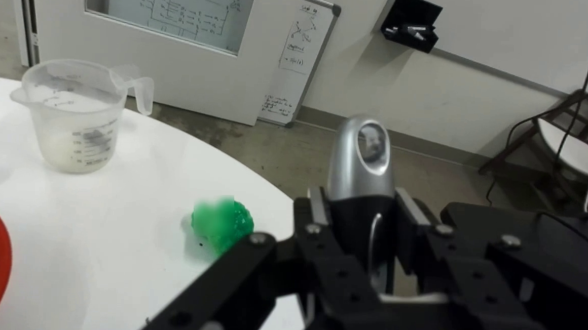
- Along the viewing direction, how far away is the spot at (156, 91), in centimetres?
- Approximately 167.8 cm
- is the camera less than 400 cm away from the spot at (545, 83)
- Yep
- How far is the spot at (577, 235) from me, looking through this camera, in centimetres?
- Approximately 48.2 cm
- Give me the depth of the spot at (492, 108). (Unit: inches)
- Approximately 80.5 in
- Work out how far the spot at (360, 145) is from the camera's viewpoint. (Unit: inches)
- Approximately 6.2 in
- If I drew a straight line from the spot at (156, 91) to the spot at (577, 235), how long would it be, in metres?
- Approximately 1.605 m
